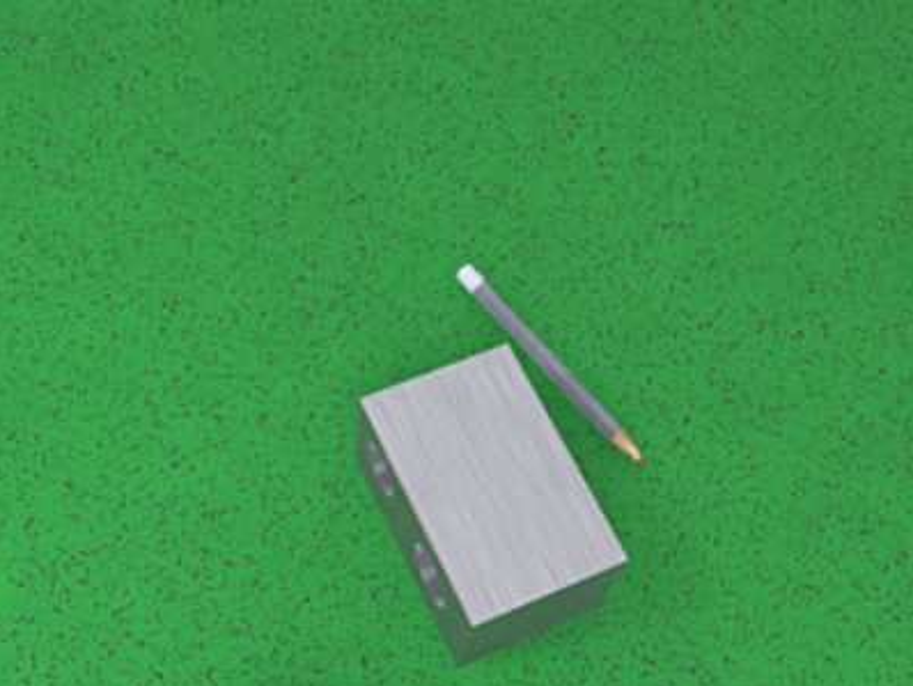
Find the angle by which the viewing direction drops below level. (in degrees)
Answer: 59°
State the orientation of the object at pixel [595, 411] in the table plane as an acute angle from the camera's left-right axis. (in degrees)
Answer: 50°
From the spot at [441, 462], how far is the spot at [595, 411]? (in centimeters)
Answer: 7.8 centimetres
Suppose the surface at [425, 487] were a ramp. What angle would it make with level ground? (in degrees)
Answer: 0°
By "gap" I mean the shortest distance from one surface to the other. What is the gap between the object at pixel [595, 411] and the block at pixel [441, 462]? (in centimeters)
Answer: 2.2 centimetres
